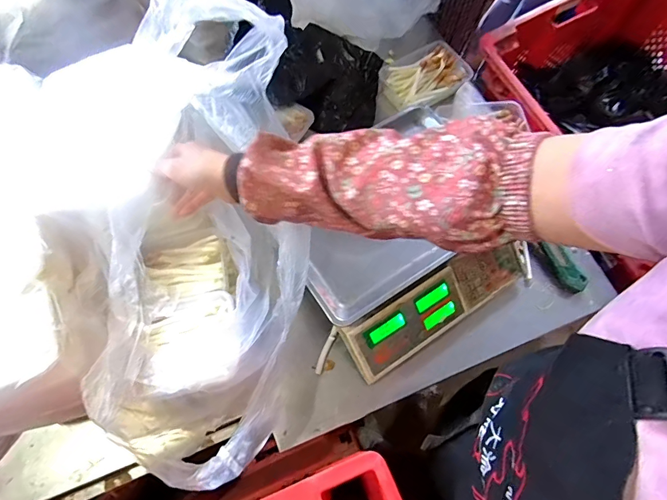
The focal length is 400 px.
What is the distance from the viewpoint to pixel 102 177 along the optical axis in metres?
0.517

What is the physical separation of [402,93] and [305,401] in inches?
23.14

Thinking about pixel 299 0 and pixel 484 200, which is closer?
pixel 484 200

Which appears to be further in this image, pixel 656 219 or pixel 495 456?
pixel 495 456

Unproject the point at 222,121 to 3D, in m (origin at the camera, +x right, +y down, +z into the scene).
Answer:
(-0.139, -0.161, 0.494)

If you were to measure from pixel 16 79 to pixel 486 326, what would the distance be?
784 mm

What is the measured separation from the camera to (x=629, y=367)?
238 millimetres

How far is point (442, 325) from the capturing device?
1.983ft

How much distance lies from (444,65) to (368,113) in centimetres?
19.3

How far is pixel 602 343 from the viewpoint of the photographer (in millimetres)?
279

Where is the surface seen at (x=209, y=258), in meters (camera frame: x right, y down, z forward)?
(-0.180, 0.013, 0.567)

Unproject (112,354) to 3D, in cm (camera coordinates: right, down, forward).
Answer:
(-26.1, 12.3, 45.7)

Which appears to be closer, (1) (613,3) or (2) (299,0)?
(2) (299,0)

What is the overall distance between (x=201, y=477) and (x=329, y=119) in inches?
24.40

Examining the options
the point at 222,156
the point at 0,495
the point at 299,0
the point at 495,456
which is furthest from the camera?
the point at 299,0

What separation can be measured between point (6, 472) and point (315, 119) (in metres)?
0.739

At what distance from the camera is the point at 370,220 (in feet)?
1.223

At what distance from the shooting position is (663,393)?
0.216 m

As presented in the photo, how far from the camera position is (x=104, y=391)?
43.5 cm

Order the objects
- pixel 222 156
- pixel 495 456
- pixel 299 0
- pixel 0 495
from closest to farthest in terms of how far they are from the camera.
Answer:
pixel 495 456, pixel 222 156, pixel 0 495, pixel 299 0

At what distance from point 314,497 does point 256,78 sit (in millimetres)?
475

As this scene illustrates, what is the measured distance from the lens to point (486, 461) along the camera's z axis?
38.3 centimetres

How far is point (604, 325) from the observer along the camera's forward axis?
11.22 inches
